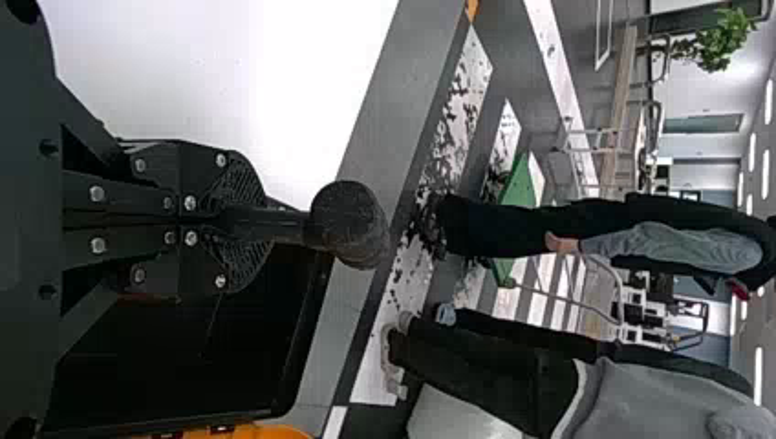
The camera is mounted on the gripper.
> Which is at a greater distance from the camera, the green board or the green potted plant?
green potted plant
